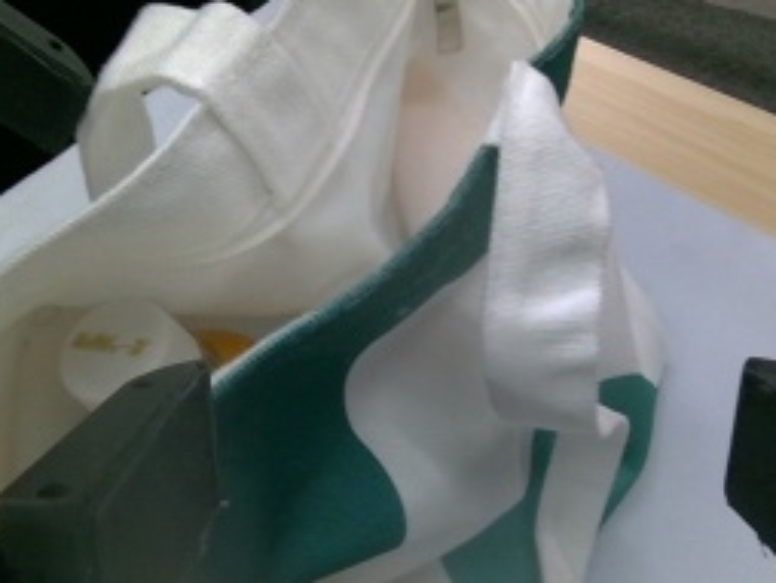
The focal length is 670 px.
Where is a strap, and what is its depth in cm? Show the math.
Position in the image: (548, 239)
Opposite edges: (541, 425), (554, 92)
Apparent size = √((554 - 541)² + (425 - 92)²) = 333 px
Real size ≈ 6.9 cm
Distance from the camera = focal length × real size / apparent size = 670 × 6.9 / 333 = 13.9 cm
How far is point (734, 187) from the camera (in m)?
0.377
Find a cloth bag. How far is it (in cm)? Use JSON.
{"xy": [410, 557], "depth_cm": 21.4}
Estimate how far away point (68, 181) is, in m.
0.441
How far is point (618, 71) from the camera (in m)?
0.437
